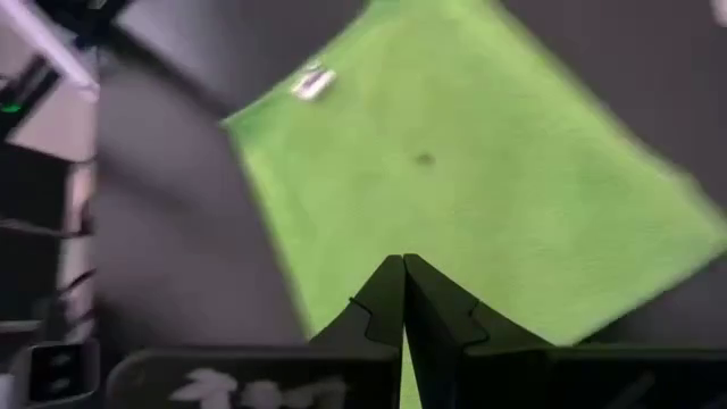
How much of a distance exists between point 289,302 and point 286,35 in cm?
19.5

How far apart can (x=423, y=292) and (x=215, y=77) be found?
0.299 metres

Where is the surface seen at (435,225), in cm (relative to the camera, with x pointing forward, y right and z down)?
(17.2, 3.3, 0.9)

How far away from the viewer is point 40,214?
213.5cm

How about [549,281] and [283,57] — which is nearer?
[549,281]

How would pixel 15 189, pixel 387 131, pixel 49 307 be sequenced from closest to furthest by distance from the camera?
pixel 387 131 < pixel 49 307 < pixel 15 189

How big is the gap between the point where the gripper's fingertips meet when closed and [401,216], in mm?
75

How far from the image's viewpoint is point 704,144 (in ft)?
0.444

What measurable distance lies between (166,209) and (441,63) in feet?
0.788

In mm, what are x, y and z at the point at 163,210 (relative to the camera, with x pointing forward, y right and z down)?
(300, -166, 3)

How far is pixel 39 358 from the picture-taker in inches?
10.48

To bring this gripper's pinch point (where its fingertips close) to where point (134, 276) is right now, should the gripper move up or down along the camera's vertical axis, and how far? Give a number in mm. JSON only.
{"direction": "down", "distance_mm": 38}

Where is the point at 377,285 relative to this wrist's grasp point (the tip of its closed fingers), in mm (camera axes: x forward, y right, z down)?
(-28, -8, -1)

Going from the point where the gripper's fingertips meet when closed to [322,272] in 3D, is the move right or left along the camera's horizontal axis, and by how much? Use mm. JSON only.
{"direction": "left", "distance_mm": 34}

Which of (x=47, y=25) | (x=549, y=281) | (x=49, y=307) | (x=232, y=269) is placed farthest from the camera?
(x=47, y=25)

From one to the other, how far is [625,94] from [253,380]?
0.588 feet

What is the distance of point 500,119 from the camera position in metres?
0.169

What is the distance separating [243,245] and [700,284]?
0.229 meters

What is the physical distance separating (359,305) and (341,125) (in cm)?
16.4

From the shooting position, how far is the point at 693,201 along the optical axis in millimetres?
131

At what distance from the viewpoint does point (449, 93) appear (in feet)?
0.613

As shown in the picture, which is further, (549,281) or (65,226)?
(65,226)

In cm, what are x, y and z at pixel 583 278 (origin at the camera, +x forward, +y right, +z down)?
(13.8, 8.2, 2.7)

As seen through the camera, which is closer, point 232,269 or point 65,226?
point 232,269

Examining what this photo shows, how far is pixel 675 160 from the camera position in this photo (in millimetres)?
139

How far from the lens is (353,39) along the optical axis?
0.776 feet

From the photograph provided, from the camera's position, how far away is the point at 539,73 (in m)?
0.168
